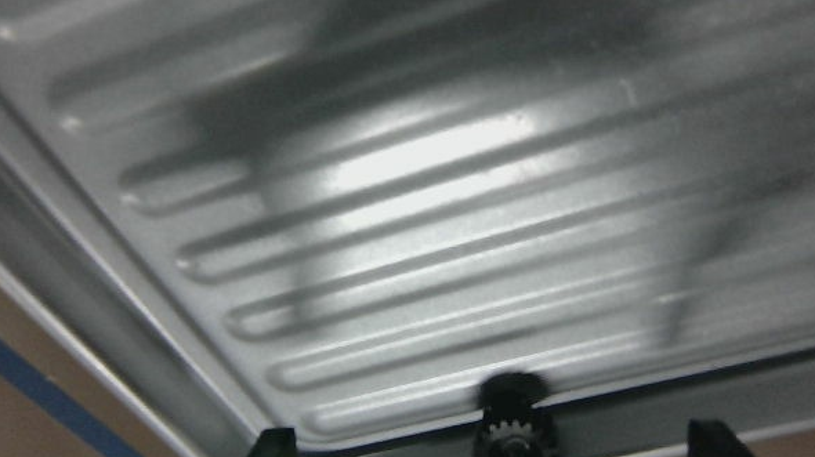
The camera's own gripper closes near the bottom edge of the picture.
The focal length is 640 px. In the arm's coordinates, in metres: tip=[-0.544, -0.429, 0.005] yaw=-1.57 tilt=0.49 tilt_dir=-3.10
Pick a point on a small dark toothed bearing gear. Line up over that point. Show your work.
Small dark toothed bearing gear: at (515, 441)
Going straight down, the gripper lands at: (487, 438)
Offset right in the image: about 0.006 m
Offset up in the image: about 0.002 m
Image right, in the arm's axes = (cos(yaw), sin(yaw)) = (cos(-1.57), sin(-1.57)) = (0.001, -1.000)
Image up, in the arm's axes = (-sin(yaw), cos(yaw)) = (1.000, 0.001)
Move = offset right * image right + offset up * image up = 0.006 * (0.001, -1.000) + 0.002 * (1.000, 0.001) = (0.002, -0.006) m
Target = tip + move = (-0.544, -0.429) + (0.002, -0.006) = (-0.542, -0.435) m
Length of the move = sqrt(0.002^2 + (-0.006)^2) = 0.006 m
Lined up to begin with (within 0.02 m)? 0.006 < 0.02, so yes
